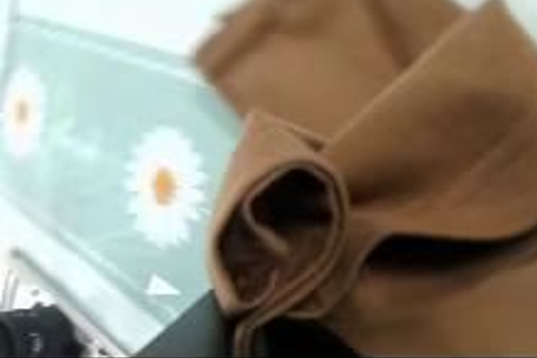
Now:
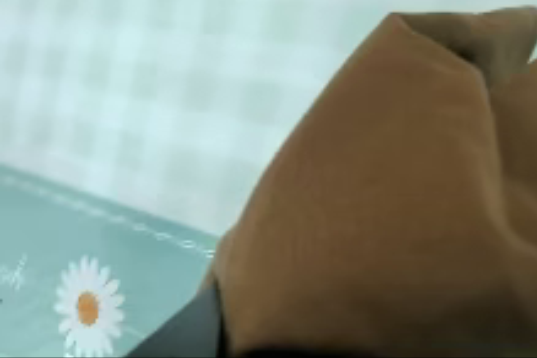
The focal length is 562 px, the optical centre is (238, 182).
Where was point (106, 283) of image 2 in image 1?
[187, 158]
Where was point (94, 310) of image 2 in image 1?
[170, 188]
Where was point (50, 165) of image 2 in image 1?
[133, 20]
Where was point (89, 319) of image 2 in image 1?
[164, 199]
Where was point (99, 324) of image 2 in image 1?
[175, 205]
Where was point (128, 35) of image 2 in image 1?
out of view
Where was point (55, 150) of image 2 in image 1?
[140, 2]
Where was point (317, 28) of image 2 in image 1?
out of view
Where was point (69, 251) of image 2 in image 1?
[148, 121]
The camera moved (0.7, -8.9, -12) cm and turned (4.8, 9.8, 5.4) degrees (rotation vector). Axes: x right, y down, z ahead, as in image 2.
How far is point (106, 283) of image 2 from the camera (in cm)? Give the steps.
Same point in image 1: (187, 158)
Lens distortion: small
Without the rotation = (187, 158) rotated by (-4.8, -9.8, -5.4) degrees = (88, 215)
Parallax in y = 215 − 283 = -68 px
Pixels from centre = 215 − 182 = 33 px
Depth = (focal length × move down − pixels from centre × move ahead) ÷ parallax = (562 × (-8.9) − 33 × (-12)) ÷ (-68) = (-5001.8 − (-396)) ÷ (-68) = -4605.8 ÷ (-68) = 67.7 cm
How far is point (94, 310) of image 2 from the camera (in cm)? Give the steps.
Same point in image 1: (170, 188)
Lens distortion: small
Without the rotation = (170, 188) rotated by (-4.8, -9.8, -5.4) degrees = (72, 248)
Parallax in y = 248 − 310 = -62 px
Pixels from centre = 248 − 182 = 66 px
Depth = (focal length × move down − pixels from centre × move ahead) ÷ parallax = (562 × (-8.9) − 66 × (-12)) ÷ (-62) = (-5001.8 − (-792)) ÷ (-62) = -4209.8 ÷ (-62) = 67.9 cm
